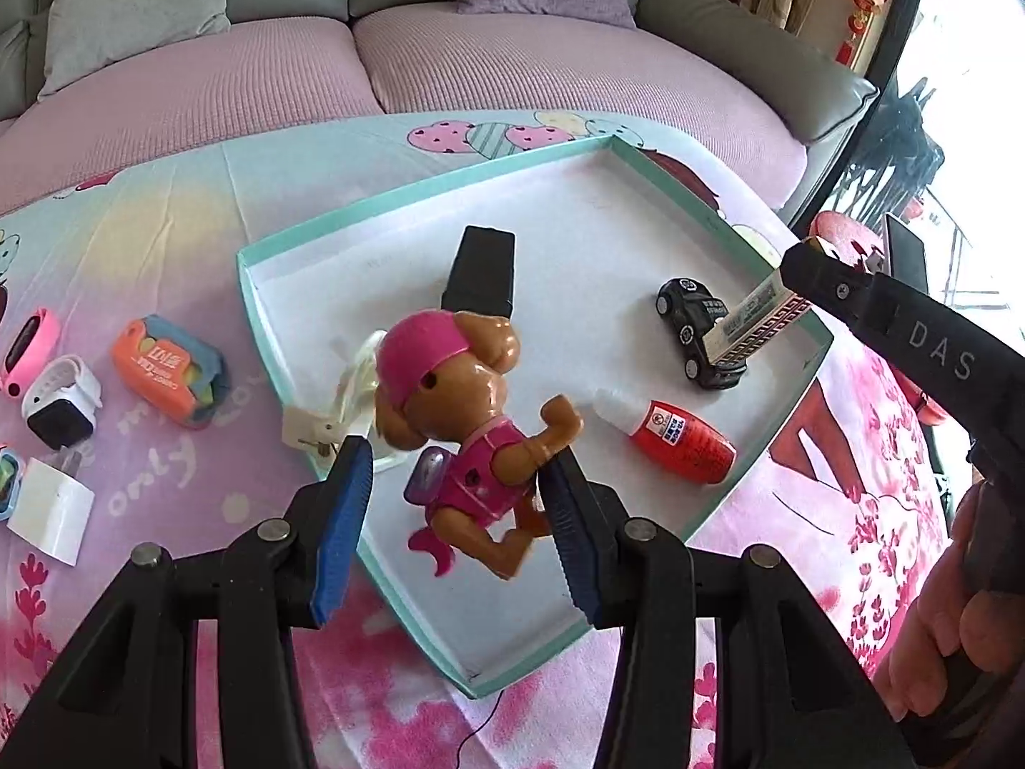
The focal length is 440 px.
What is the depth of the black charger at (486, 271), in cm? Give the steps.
True size ≈ 2.8 cm
Edge pixels: (452, 266), (514, 276)
Size in pixels = √((514 − 452)² + (276 − 266)²) = 63 px
Depth = focal length × true size / size in pixels = 440 × 2.8 / 63 = 19.6 cm
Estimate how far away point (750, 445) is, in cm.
19.1
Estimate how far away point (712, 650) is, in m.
0.136
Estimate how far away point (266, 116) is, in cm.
38.3
